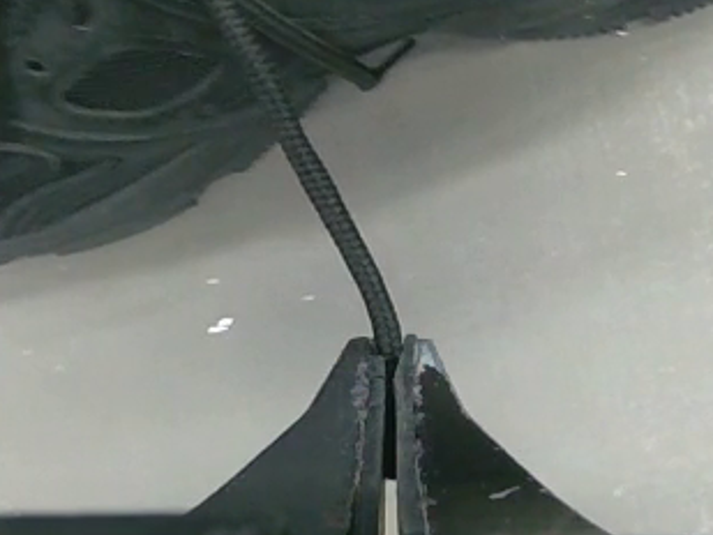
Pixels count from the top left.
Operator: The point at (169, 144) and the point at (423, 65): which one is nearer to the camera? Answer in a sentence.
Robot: The point at (169, 144) sits closer.
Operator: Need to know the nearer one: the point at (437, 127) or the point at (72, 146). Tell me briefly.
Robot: Looks like the point at (72, 146).
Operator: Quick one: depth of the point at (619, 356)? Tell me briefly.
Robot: Looks like 22.8 cm.
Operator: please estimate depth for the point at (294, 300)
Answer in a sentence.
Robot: I'd say 24.6 cm.
